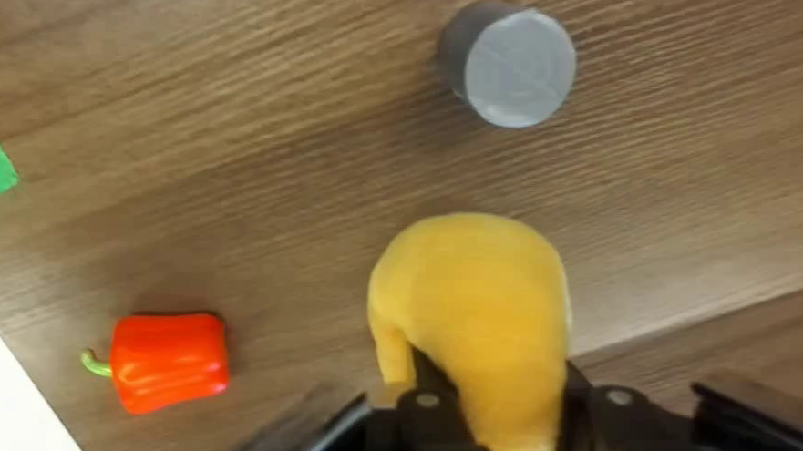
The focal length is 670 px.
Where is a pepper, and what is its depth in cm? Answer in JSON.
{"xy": [171, 361], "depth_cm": 35.3}
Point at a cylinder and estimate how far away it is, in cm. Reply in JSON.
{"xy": [519, 69], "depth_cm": 24.9}
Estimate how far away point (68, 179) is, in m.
0.332
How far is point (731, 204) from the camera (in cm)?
35.5
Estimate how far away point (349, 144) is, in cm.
33.0
